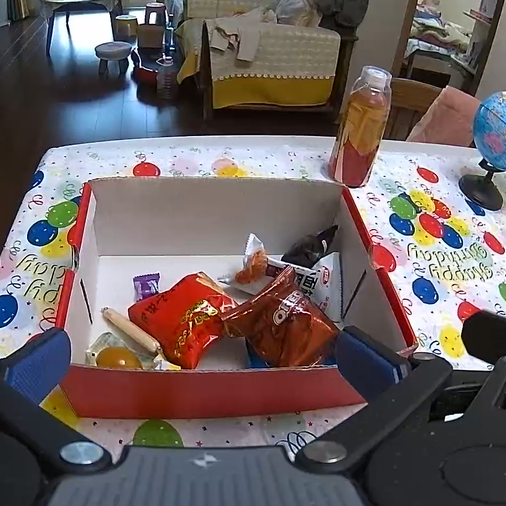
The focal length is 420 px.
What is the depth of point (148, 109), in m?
2.353
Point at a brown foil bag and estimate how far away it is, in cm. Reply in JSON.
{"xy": [283, 325], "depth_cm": 34.0}
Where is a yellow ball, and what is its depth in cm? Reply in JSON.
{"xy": [118, 357], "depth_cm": 35.4}
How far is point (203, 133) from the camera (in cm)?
215.0
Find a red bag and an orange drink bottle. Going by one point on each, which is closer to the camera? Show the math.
Red bag: at (184, 320), depth: about 35.7 cm
Orange drink bottle: at (361, 129), depth: about 55.9 cm
Depths: 35.7 < 55.9
Closer to the camera: red bag
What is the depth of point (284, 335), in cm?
33.8
